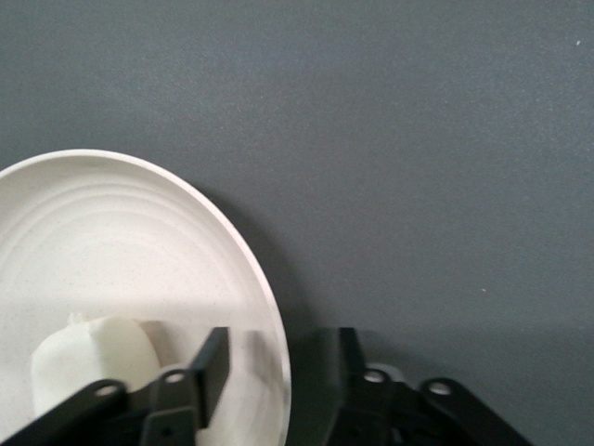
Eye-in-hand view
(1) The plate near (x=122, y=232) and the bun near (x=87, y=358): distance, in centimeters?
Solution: 6.0 centimeters
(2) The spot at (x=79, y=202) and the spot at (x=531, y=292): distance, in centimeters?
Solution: 21.3 centimeters
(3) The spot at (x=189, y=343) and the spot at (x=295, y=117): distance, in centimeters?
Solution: 11.9 centimeters
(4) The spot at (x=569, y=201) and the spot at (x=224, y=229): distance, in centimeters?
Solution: 14.6 centimeters
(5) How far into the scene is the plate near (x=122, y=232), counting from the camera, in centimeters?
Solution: 17.6 centimeters
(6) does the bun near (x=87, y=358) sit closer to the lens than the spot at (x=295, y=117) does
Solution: yes
